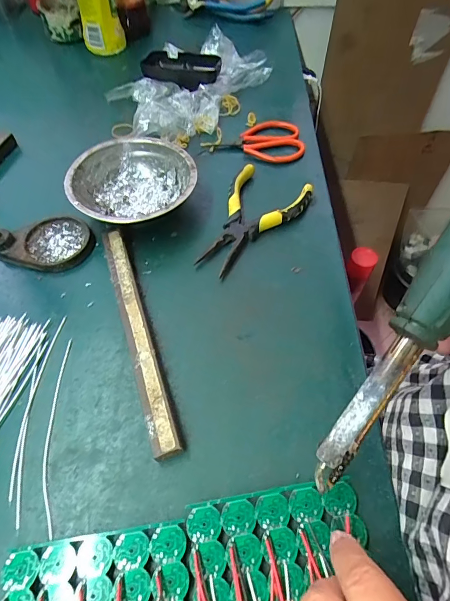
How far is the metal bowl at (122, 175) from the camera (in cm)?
37.9
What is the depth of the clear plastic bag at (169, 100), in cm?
48.5
